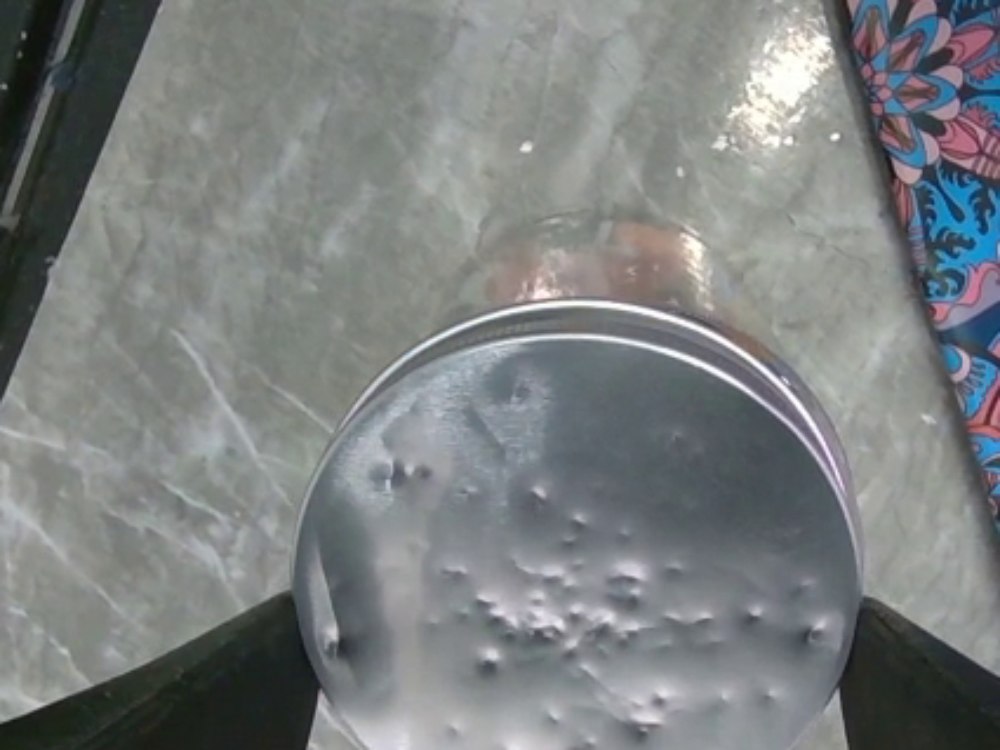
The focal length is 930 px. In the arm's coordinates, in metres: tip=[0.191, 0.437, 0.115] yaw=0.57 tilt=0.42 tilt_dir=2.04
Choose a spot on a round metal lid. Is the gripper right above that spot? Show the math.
Round metal lid: at (577, 588)
Where the gripper would land: (576, 617)
Error right in the image ~ 0.001 m
Error up in the image ~ 0.012 m
Image right, in the arm's axes = (cos(yaw), sin(yaw)) = (cos(0.57), sin(0.57)) = (0.842, 0.540)
Image up, in the arm's axes = (-sin(yaw), cos(yaw)) = (-0.540, 0.842)
Move = error right * image right + error up * image up = 0.001 * (0.842, 0.540) + 0.012 * (-0.540, 0.842) = (-0.006, 0.011) m
Target = tip + move = (0.191, 0.437) + (-0.006, 0.011) = (0.185, 0.448) m
Length of the move = sqrt((-0.006)**2 + 0.011**2) = 0.013 m
Lined up (within 0.02 m)? 0.013 < 0.02, so yes
